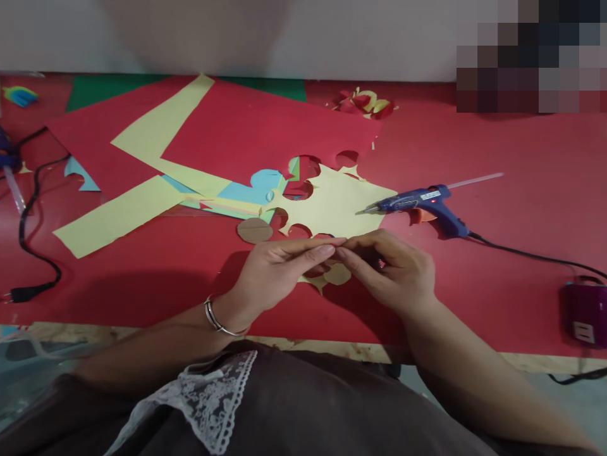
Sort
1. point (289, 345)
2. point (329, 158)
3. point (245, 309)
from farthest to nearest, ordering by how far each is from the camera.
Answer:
point (329, 158) → point (289, 345) → point (245, 309)

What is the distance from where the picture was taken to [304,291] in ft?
0.928

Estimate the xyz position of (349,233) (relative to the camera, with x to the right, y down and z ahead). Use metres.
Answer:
(0.066, 0.010, 0.307)

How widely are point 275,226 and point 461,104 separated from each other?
0.433 metres

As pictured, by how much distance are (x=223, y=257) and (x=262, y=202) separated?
12.4 cm

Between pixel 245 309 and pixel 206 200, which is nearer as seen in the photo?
pixel 245 309

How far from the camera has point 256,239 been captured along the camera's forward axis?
11.19 inches

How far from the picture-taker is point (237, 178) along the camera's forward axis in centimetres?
29.9

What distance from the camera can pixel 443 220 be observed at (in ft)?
1.033

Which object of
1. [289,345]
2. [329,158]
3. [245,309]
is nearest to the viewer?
[245,309]

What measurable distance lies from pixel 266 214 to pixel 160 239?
0.170 meters

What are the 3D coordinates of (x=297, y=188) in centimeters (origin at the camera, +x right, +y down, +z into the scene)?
(-1.0, -8.1, 30.9)

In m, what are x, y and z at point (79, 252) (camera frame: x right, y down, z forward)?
(-0.336, 0.047, 0.256)

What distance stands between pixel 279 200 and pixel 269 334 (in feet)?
0.882

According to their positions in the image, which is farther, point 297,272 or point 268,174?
point 268,174

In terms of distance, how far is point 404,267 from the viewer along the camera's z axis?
0.200 meters

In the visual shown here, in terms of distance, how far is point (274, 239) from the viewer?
0.294 metres

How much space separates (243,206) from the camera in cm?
29.2

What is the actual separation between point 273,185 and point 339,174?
106 mm

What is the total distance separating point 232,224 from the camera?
29.0 cm

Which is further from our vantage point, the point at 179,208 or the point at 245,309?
the point at 179,208

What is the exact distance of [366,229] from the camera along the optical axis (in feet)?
1.023

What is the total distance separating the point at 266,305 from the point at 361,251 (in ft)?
0.435
